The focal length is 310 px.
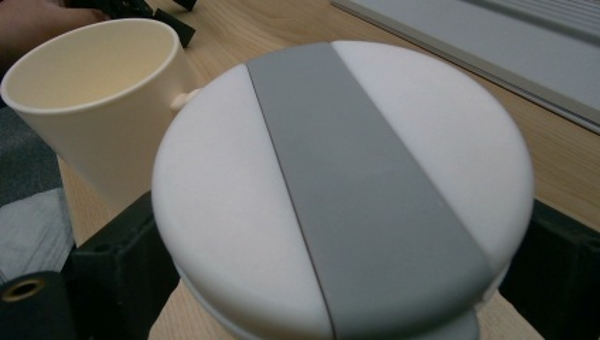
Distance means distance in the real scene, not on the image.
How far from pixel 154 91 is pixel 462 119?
119 millimetres

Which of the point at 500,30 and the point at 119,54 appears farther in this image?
the point at 500,30

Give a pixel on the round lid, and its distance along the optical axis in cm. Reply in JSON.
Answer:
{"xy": [340, 184], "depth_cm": 6.3}

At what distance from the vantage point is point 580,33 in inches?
10.11

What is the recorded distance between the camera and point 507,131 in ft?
0.227

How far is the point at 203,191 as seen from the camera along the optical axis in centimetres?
6.5

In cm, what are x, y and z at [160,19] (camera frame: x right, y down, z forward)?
(-13.6, -14.8, 30.0)

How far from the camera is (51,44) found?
0.160 metres

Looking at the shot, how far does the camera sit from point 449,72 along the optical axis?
0.082 metres

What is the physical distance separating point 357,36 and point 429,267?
0.307m

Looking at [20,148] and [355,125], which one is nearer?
[355,125]

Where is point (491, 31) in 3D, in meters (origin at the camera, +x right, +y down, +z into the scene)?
(0.170, -0.122, 0.270)

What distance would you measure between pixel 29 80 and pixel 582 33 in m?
0.391

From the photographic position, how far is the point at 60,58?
0.534 ft

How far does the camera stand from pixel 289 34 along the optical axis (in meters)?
0.329

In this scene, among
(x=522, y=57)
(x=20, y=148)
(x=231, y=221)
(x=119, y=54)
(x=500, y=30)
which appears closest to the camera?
(x=231, y=221)

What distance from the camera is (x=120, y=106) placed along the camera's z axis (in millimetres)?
125

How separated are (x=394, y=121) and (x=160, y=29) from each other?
0.470 feet
